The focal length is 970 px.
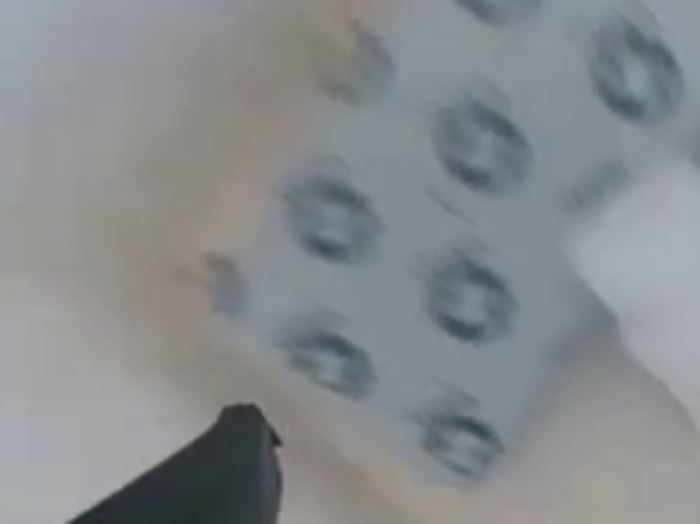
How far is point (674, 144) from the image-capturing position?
27.5cm

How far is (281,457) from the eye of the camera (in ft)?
1.208

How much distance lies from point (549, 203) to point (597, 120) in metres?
0.028

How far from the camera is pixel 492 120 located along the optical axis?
0.284m

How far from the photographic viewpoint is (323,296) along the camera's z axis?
1.001 ft

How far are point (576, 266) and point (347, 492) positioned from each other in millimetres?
135

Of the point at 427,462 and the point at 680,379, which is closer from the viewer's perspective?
the point at 680,379

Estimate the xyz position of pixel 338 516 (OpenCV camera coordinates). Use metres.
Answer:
(-0.004, 0.095, 0.360)

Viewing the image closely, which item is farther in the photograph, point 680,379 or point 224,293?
point 224,293

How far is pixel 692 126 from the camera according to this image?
0.896 feet

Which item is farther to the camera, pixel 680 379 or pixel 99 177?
pixel 99 177

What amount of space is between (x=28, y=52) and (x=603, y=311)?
18.9 centimetres

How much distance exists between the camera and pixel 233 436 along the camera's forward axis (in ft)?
0.300

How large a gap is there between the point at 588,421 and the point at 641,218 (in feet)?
0.302

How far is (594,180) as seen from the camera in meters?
0.282

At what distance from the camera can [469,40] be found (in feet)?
0.923

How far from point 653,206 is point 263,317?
12.7cm

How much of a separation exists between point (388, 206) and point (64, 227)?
0.117 m

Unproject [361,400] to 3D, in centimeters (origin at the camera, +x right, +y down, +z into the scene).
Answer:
(0.4, 4.5, 31.5)

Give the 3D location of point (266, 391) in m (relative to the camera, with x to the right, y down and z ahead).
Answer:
(-0.031, 0.049, 0.372)

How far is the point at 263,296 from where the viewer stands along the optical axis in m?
0.310
